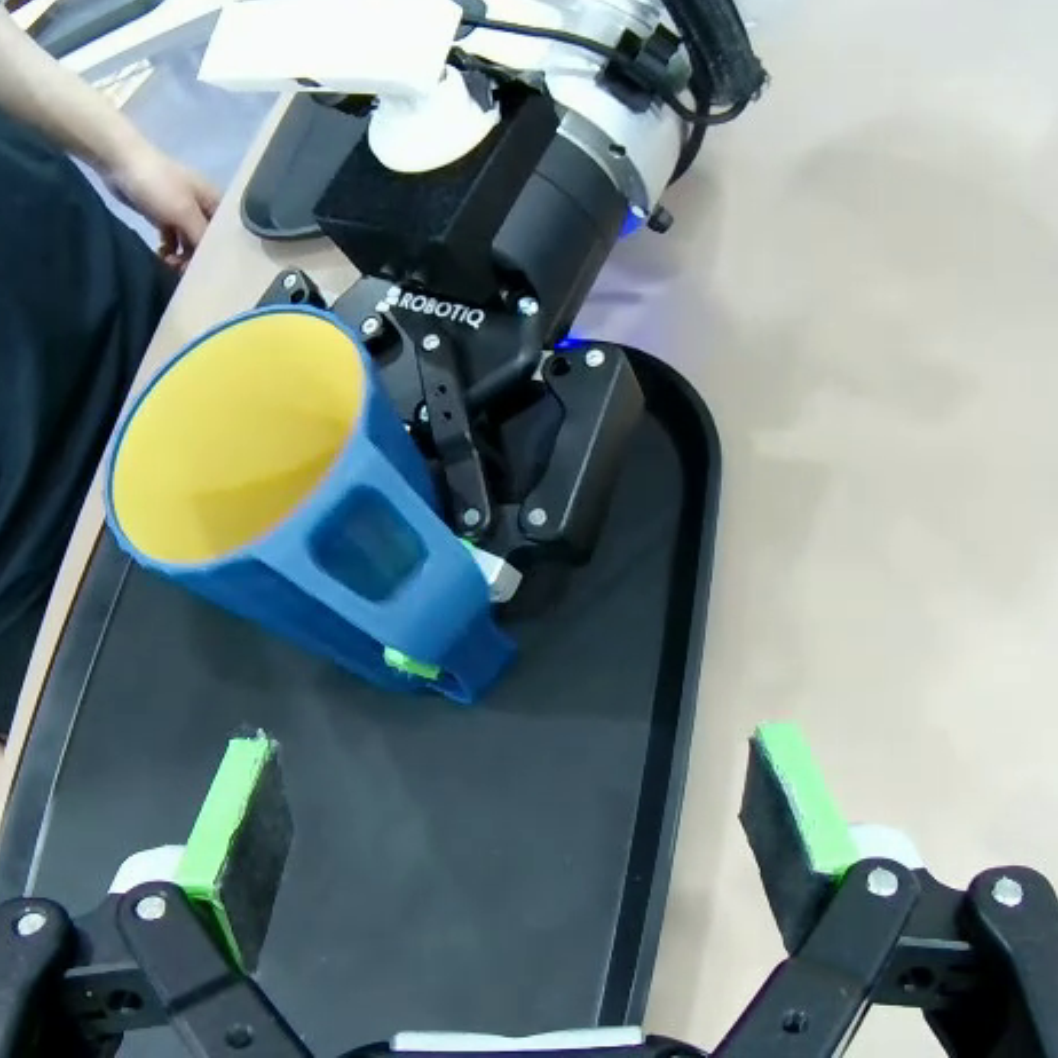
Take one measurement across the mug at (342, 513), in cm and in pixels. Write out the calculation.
Real size: about 6.3 cm
Opposite edges: (206, 596), (423, 465)
Apparent size = sqrt((423 - 206)^2 + (596 - 465)^2) = 253 px
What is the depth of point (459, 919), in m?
0.236
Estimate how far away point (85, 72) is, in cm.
82.6
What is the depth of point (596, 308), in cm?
34.2
